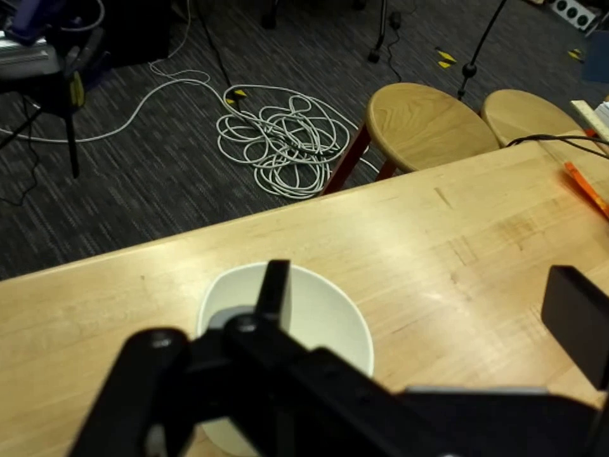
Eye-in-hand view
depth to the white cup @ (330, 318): 0.228 metres
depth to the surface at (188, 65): 2.093 metres
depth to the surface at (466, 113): 1.180 metres
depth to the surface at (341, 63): 2.475 metres
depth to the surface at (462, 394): 0.093 metres
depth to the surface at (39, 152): 1.580 metres
